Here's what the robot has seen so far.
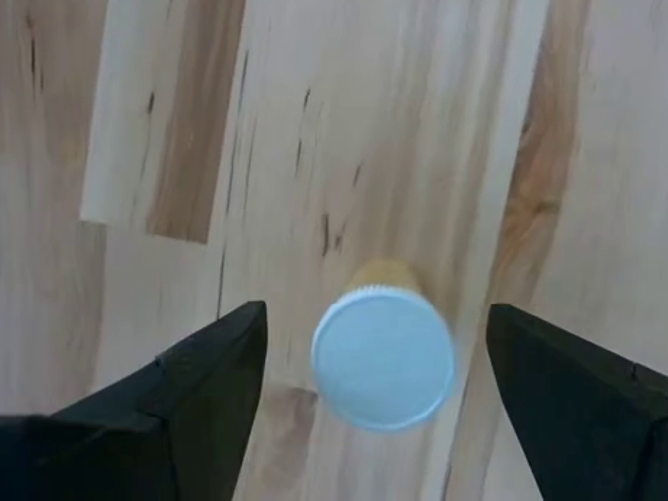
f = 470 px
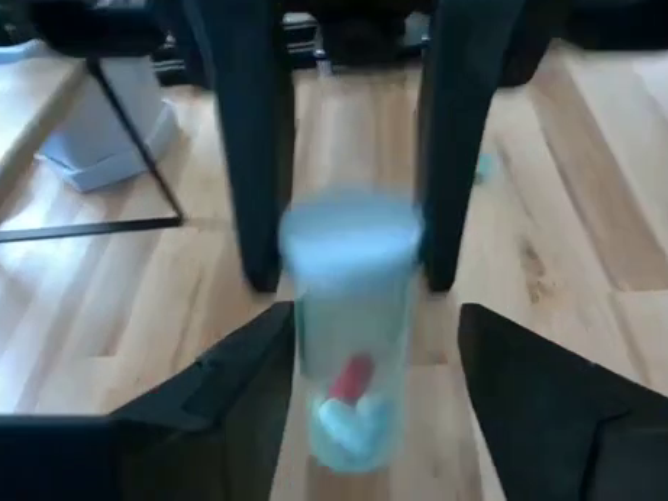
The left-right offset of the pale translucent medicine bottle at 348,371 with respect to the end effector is 0.9cm to the left.
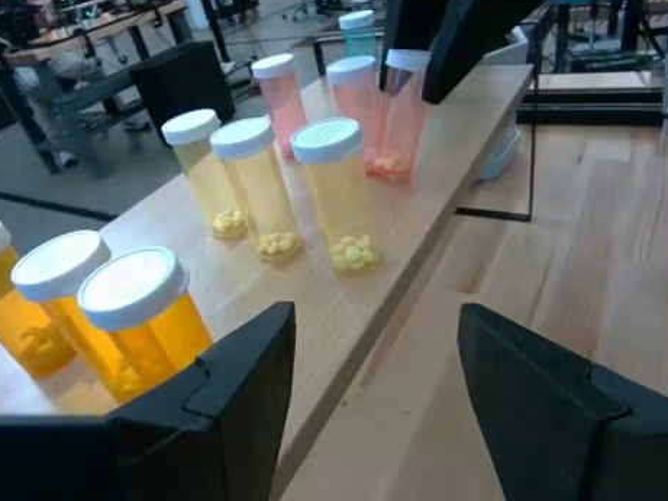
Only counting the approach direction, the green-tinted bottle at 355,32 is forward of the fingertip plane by 28.6cm.
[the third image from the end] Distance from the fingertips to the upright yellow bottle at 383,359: 3.3cm.
